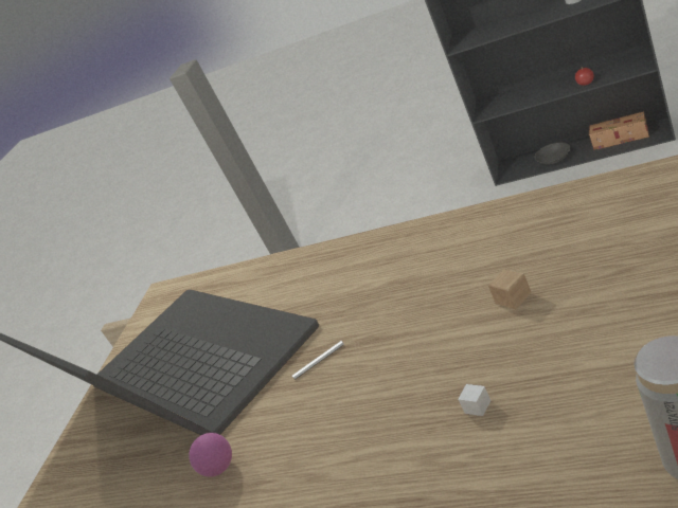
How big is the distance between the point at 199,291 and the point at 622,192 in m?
0.69

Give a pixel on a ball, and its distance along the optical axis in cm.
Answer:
(210, 454), 98.0 cm

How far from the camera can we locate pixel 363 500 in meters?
0.88

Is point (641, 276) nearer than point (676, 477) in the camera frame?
No

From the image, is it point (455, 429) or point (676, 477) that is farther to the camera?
point (455, 429)

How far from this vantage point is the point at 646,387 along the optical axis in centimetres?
68.8

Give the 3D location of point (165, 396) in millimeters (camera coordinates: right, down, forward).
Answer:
(-245, 201, 1170)

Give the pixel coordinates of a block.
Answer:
(474, 399)

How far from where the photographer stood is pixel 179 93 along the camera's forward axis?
287.5 centimetres

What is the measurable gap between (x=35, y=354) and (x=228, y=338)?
0.960 ft

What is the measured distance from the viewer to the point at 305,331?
45.48 inches

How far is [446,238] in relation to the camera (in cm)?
121.7

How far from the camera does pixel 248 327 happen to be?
4.021 feet

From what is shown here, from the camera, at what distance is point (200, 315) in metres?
1.31

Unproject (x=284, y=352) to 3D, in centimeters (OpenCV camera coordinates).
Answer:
(-7.5, 13.6, 113.6)

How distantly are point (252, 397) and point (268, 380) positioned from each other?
32mm

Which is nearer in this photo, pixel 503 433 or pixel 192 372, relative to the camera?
pixel 503 433

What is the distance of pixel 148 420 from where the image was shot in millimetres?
1162

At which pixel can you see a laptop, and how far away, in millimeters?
(197, 360), 1211 millimeters

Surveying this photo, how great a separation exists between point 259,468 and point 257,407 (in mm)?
109
